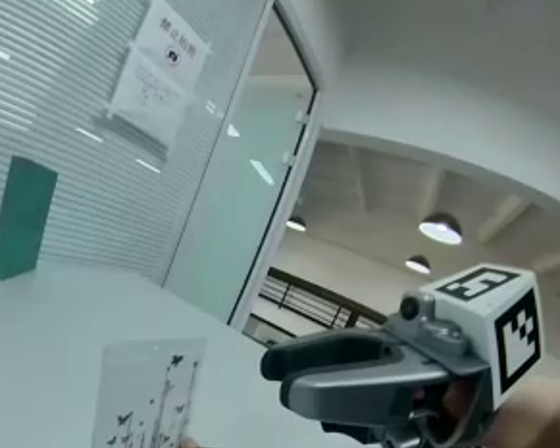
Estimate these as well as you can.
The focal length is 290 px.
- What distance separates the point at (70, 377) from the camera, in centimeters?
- Its depth is about 24.7cm.
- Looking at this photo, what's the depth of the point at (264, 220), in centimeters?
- Maybe 214.0cm.
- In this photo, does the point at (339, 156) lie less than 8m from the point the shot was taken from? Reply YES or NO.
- YES.
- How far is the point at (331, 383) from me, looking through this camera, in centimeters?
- Roughly 15.7cm.
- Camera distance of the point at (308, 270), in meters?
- Looks like 6.205m.
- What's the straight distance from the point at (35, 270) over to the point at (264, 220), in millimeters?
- 1675mm
